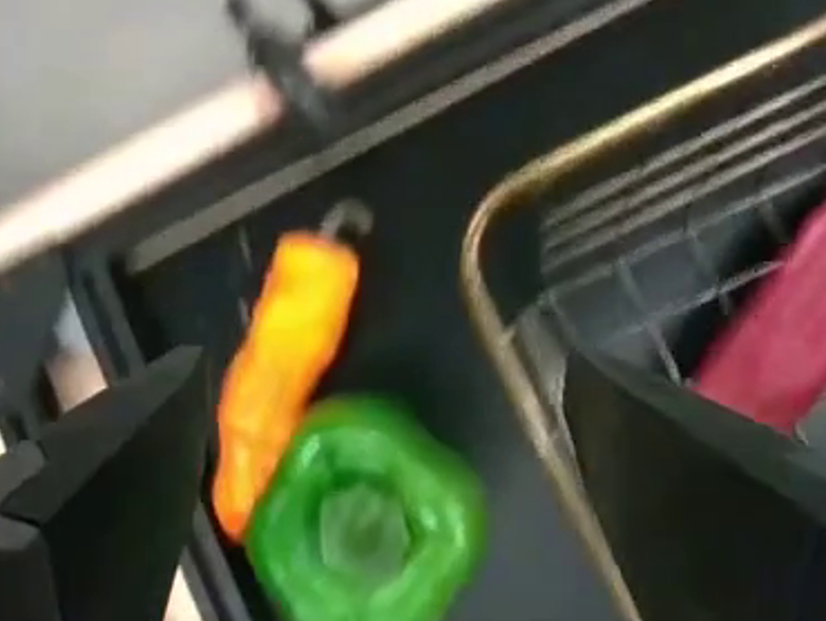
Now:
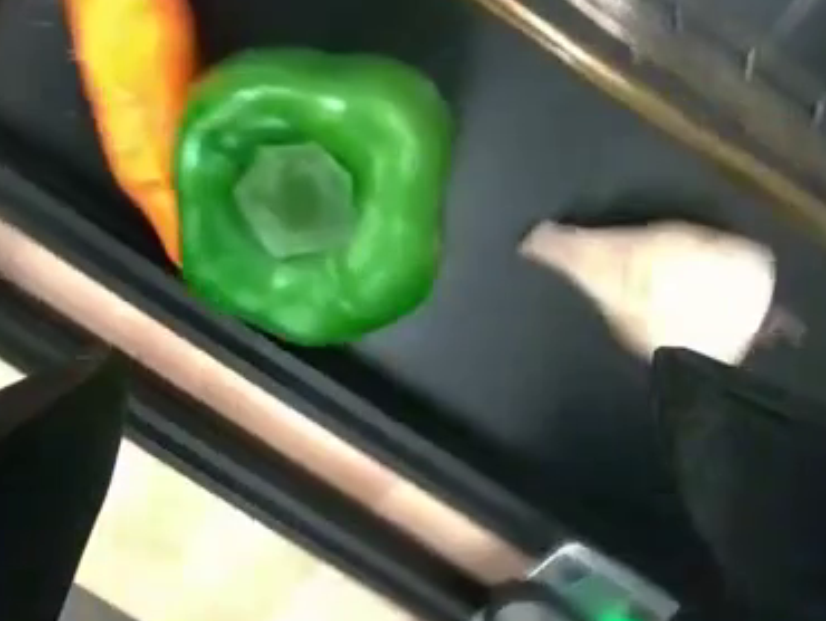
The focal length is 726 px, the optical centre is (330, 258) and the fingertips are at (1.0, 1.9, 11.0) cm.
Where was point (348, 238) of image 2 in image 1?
[383, 582]
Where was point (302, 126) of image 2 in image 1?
[395, 482]
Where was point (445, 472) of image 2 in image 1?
out of view
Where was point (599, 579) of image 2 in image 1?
out of view
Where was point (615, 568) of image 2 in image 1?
out of view
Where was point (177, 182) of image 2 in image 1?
[284, 464]
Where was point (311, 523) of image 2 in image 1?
out of view
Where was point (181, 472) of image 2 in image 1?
out of view
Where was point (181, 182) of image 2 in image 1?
[289, 468]
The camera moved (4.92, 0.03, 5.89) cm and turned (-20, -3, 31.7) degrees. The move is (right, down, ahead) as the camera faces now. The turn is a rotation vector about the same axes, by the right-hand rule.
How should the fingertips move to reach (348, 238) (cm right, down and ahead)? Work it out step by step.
In image 1: (383, 582)
Lens distortion: small
Corrected for the turn = (383, 582) rotated by (20, 3, -31.7) degrees = (501, 244)
Parallax in x = 501 − 348 = 153 px
Pixels from centre = 501 − 330 = 171 px
Depth = (focal length × move right − pixels from centre × move ahead) / parallax = (726 × 4.92 − 171 × 5.89) / 153 = (3571.92 − 1007.19) / 153 = 2564.73 / 153 = 16.8 cm
Right of the camera = (x − centre x) × depth / focal length = (348 − 330) × 16.8 / 726 = 0.4 cm
Down from the camera = (y − centre y) × depth / focal length = (238 − 258) × 16.8 / 726 = -0.5 cm
From the fingertips = (right, down, depth) − fingertips = (0.4, -0.5, 16.8) − (1.0, 1.9, 11.0) = (-0.6, -2.4, 5.8) cm
If I closed now, would that point be between the fingertips? no
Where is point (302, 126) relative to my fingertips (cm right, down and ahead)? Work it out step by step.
In image 1: (395, 482)
Lens distortion: small
Corrected for the turn = (395, 482) rotated by (20, 3, -31.7) degrees = (467, 159)
Parallax in x = 467 − 302 = 165 px
Pixels from centre = 467 − 330 = 137 px
Depth = (focal length × move right − pixels from centre × move ahead) / parallax = (726 × 4.92 − 137 × 5.89) / 165 = (3571.92 − 806.93) / 165 = 2764.99 / 165 = 16.8 cm
Right of the camera = (x − centre x) × depth / focal length = (302 − 330) × 16.8 / 726 = -0.6 cm
Down from the camera = (y − centre y) × depth / focal length = (126 − 258) × 16.8 / 726 = -3.1 cm
From the fingertips = (right, down, depth) − fingertips = (-0.6, -3.1, 16.8) − (1.0, 1.9, 11.0) = (-1.6, -5.0, 5.8) cm
If I closed now, would that point be between the fingertips? no
